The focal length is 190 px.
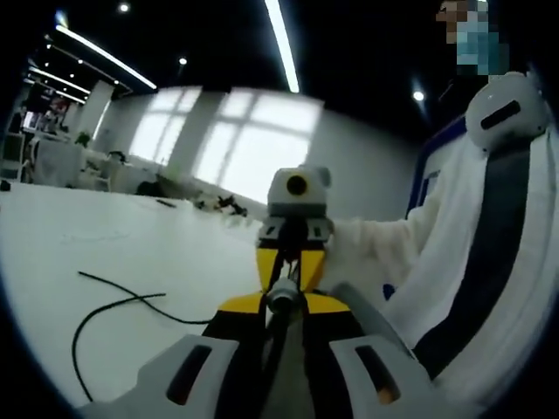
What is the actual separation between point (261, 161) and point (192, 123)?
1.571m

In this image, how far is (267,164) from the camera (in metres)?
2.582

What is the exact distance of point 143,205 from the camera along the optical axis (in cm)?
93.8

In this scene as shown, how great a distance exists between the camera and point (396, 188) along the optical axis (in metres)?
2.242

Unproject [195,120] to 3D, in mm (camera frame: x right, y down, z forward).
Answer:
(-1549, -1609, 2775)

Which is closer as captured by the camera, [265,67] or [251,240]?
[251,240]

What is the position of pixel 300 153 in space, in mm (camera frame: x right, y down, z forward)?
(267, -807, 2501)

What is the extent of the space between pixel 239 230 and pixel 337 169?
1634 mm

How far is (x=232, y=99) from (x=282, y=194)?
319.6 centimetres

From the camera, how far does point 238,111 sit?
265.3 cm

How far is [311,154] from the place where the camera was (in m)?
2.455

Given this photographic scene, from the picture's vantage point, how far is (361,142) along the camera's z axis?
7.649ft

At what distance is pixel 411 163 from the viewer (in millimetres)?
2191

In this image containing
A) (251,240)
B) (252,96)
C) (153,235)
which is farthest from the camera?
(252,96)

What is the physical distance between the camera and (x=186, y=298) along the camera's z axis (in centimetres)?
39.1

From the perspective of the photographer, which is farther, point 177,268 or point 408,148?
point 408,148

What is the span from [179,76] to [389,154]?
4314 millimetres
